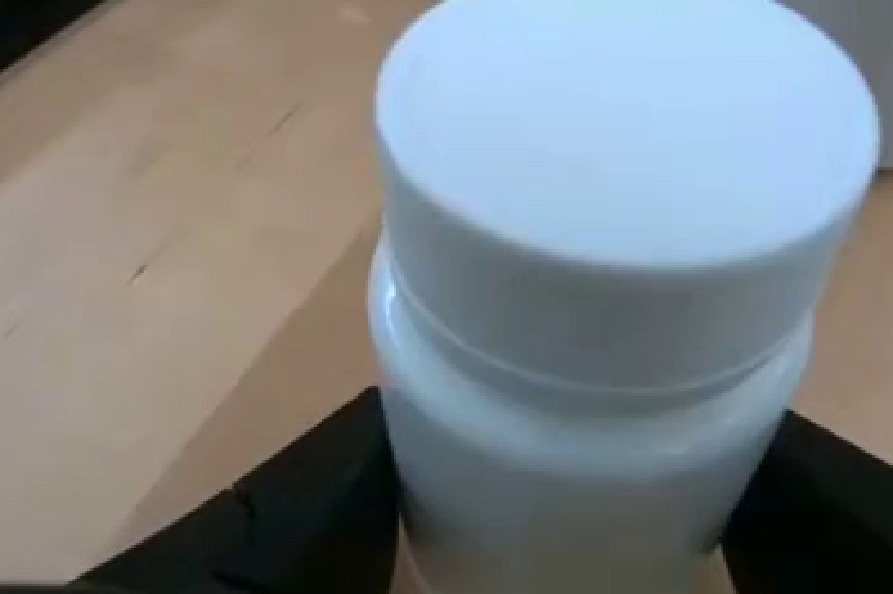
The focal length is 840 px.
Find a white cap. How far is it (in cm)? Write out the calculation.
Location: (631, 124)
Endpoints: (384, 178), (871, 178)
Apparent size = 871 - 384 = 487 px
Real size ≈ 3.2 cm
Distance from the camera = focal length × real size / apparent size = 840 × 3.2 / 487 = 5.5 cm
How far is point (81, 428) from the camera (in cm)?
12.2
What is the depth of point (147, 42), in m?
0.19
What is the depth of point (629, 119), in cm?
5.8
